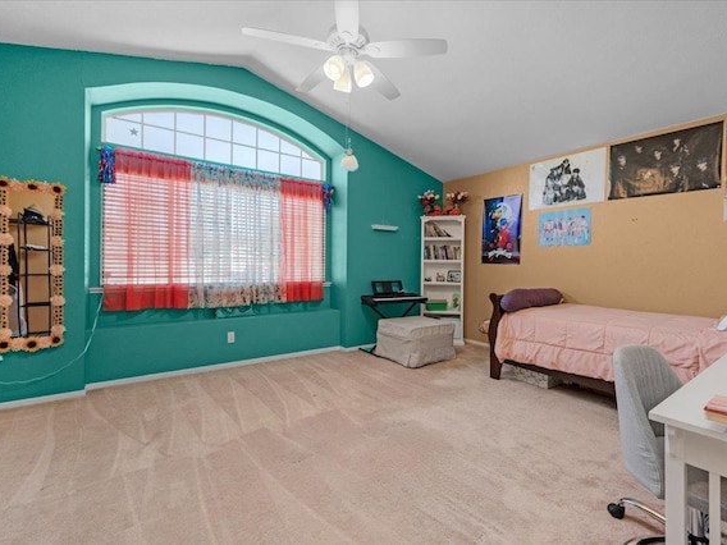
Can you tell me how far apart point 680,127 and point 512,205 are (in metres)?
1.78

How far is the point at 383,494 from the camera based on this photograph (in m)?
1.76

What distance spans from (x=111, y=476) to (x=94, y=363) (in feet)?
5.84

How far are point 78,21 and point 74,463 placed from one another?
3078mm

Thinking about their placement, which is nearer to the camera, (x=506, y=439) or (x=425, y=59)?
(x=506, y=439)

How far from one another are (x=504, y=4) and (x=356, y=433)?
3109 millimetres

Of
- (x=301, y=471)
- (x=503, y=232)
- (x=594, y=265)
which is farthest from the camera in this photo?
(x=503, y=232)

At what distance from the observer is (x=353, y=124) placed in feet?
14.8

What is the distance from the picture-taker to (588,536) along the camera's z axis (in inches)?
56.9

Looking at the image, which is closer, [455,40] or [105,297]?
[455,40]

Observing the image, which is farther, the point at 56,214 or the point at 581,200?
the point at 581,200

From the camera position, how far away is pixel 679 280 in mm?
3139

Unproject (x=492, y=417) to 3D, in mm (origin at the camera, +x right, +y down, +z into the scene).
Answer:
(973, 1094, 2614)

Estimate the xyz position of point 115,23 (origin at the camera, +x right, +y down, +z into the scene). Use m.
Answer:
(-1.91, -1.93, 2.84)

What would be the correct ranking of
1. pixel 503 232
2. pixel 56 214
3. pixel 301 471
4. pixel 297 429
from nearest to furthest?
pixel 301 471, pixel 297 429, pixel 56 214, pixel 503 232

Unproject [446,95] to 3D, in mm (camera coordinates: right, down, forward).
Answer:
(834, -1774, 3502)

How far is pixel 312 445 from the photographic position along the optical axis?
2250 millimetres

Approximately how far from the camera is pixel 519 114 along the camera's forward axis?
3.51 metres

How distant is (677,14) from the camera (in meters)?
2.15

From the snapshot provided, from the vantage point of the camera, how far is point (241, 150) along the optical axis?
4.28 m

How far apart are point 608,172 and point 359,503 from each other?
392 centimetres

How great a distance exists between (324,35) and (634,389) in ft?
11.0

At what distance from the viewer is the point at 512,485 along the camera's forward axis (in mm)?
1802
